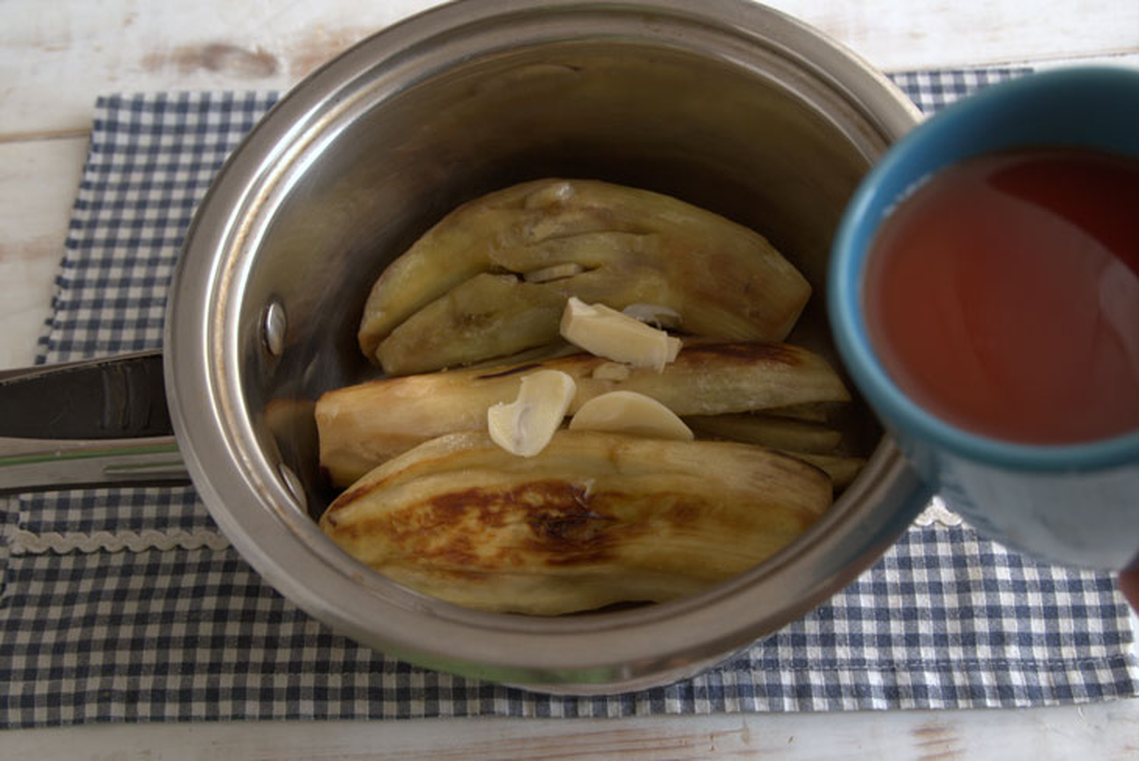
**Question:** Between the two, the cooked eggplant near (x=470, y=398) and the sliced garlic near (x=631, y=417), which is the larger?
A: the sliced garlic B: the cooked eggplant
**Answer:** B: the cooked eggplant

**Question:** what depth is the sliced garlic near (x=631, y=417) at
A: 42 centimetres B: 177 centimetres C: 86 centimetres D: 364 centimetres
**Answer:** A: 42 centimetres

**Question:** What's the depth to the cooked eggplant near (x=470, y=398)?
A: 79 centimetres B: 43 centimetres
**Answer:** B: 43 centimetres

